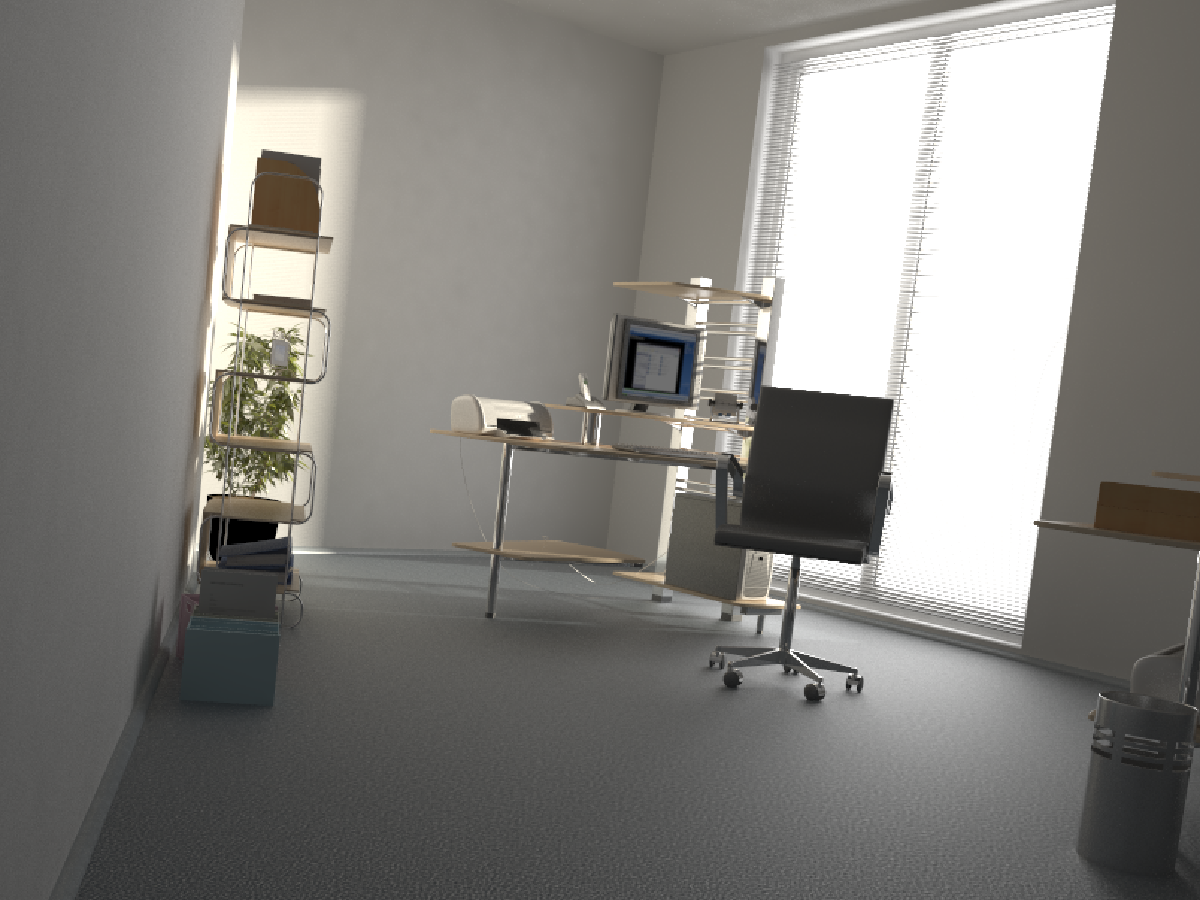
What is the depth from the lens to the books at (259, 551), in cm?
492.3
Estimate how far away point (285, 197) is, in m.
4.702
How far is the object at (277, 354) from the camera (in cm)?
486.6
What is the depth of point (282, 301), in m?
4.927
